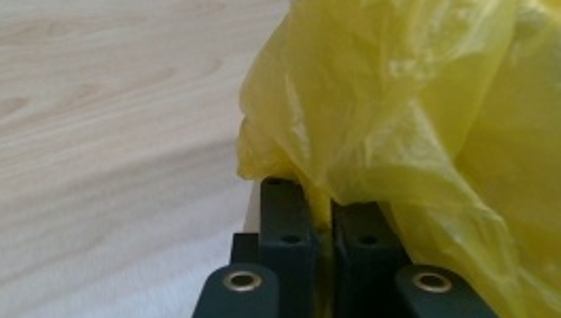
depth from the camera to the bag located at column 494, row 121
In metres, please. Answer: roughly 0.093 metres
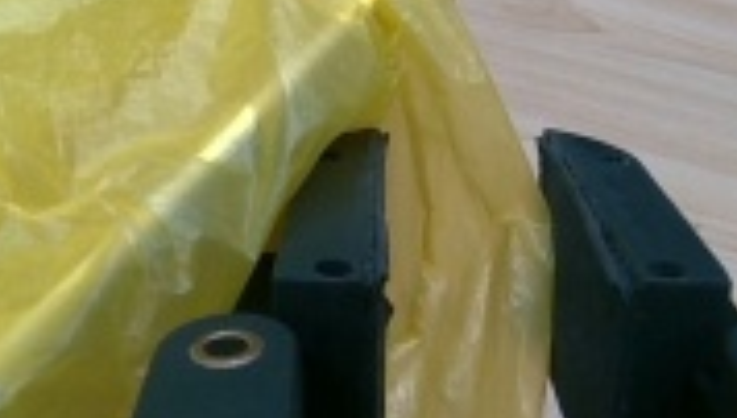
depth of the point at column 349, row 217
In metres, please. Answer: roughly 0.083 metres
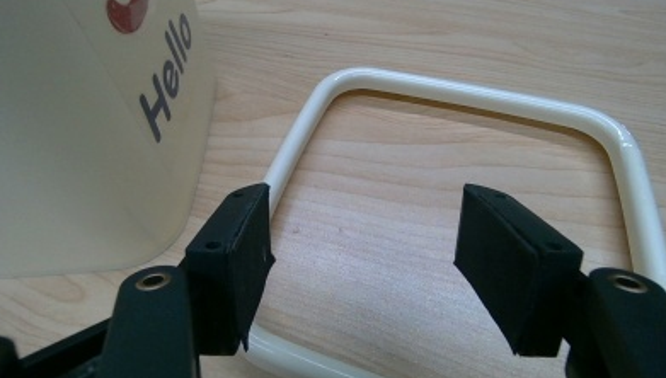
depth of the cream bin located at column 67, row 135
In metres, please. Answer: roughly 0.108 metres
